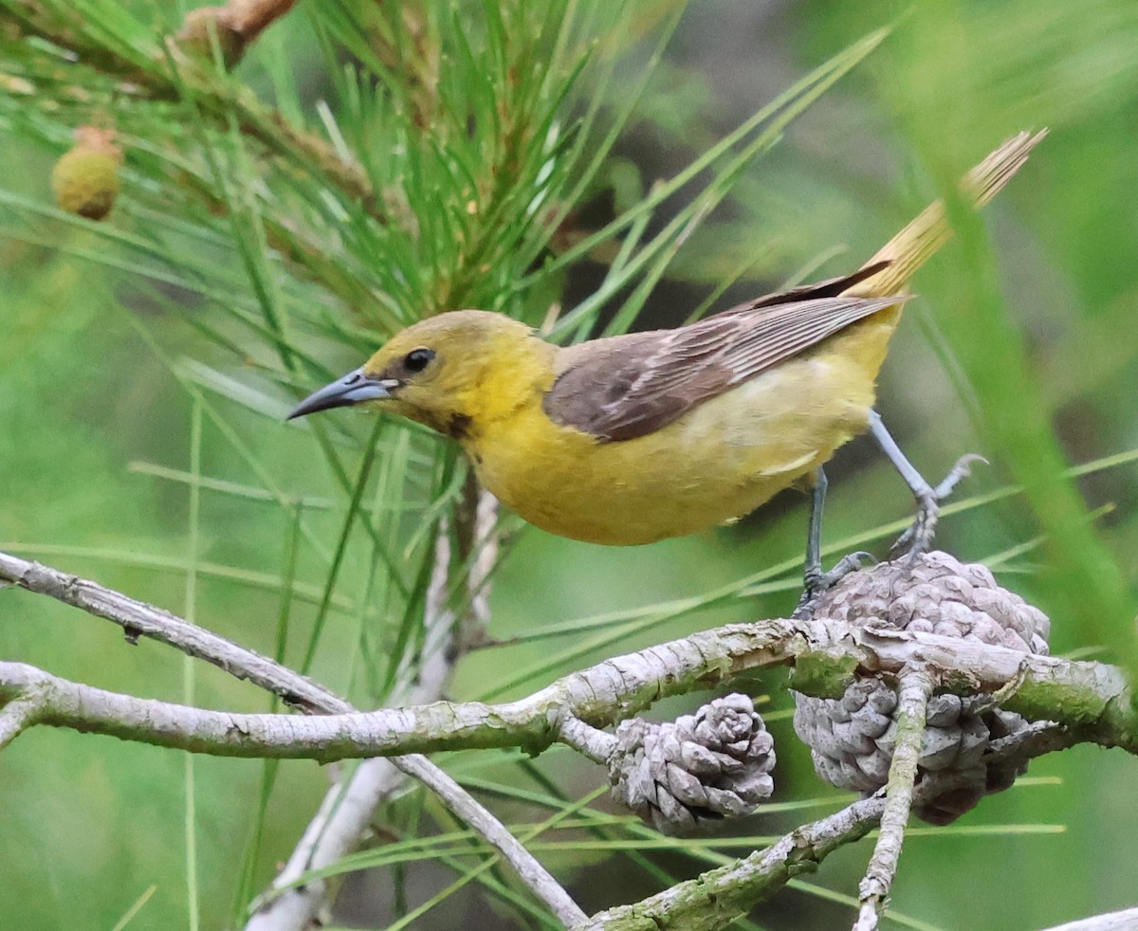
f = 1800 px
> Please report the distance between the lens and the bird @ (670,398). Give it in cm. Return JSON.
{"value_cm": 35.2}
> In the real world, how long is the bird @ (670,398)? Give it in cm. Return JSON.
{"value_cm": 15.5}
